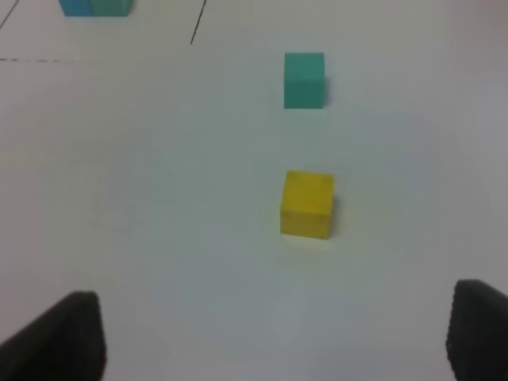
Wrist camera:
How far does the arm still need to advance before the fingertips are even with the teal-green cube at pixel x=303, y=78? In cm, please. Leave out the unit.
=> 37
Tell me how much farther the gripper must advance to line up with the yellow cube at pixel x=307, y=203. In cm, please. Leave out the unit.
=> 24
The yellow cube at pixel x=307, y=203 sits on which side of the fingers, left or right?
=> right
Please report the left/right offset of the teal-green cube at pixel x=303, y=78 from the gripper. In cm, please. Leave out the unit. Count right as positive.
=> 5
